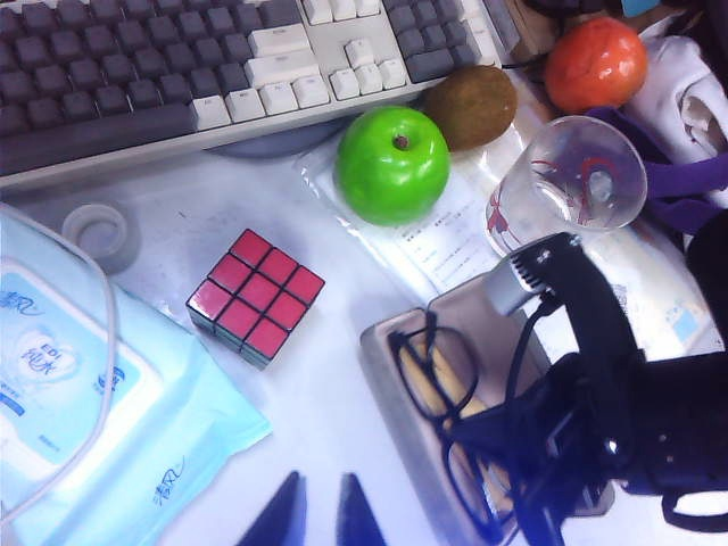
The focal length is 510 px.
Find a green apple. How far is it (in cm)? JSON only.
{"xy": [393, 164], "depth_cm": 32.9}
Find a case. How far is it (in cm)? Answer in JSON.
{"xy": [380, 364], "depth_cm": 34.6}
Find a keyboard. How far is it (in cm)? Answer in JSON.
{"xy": [171, 69], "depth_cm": 33.6}
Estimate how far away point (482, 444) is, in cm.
29.4
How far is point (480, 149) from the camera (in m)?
0.43
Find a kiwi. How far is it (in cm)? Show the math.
Pixel: (473, 106)
Opposite edges: (450, 73), (495, 139)
Size in the image = √((495 - 450)² + (139 - 73)²) = 80 px
Physical size ≈ 5.8 cm
Distance from the camera = focal length · physical size / size in the image = 510 · 5.8 / 80 = 37.0 cm
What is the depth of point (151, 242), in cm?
34.5
